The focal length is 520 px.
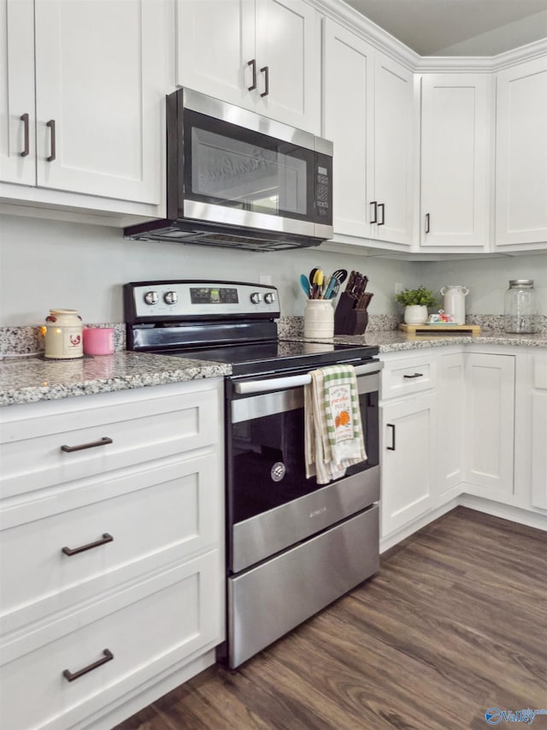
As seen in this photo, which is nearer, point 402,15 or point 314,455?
point 314,455

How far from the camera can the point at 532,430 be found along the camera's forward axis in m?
2.43

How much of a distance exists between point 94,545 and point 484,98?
2.86 m

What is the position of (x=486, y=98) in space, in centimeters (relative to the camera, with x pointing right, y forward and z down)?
(113, 276, -141)

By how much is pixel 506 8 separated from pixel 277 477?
2633 mm

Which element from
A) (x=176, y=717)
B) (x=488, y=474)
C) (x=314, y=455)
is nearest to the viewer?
(x=176, y=717)

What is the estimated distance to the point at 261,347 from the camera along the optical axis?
2.04 m

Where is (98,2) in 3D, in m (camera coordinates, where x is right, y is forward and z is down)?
(-0.49, 1.45, -1.01)

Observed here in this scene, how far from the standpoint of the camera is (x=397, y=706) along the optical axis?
1357 mm

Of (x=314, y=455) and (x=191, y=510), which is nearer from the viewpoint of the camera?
(x=191, y=510)

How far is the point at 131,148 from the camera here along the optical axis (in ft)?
5.08

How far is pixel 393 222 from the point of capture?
265 cm

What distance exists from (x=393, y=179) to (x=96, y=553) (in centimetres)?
223

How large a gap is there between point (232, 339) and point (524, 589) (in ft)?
4.76

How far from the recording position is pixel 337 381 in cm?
169

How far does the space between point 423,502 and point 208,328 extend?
4.13ft

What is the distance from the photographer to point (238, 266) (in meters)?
2.28

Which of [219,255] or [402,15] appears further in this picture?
[402,15]

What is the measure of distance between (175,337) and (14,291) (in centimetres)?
55

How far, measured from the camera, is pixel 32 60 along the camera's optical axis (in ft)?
4.36

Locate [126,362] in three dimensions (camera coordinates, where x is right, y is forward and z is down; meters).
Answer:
(-0.42, 1.48, -0.01)

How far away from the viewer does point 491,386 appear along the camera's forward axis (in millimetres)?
2551

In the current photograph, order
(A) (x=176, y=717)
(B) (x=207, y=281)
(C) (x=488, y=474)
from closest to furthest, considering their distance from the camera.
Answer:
(A) (x=176, y=717) → (B) (x=207, y=281) → (C) (x=488, y=474)
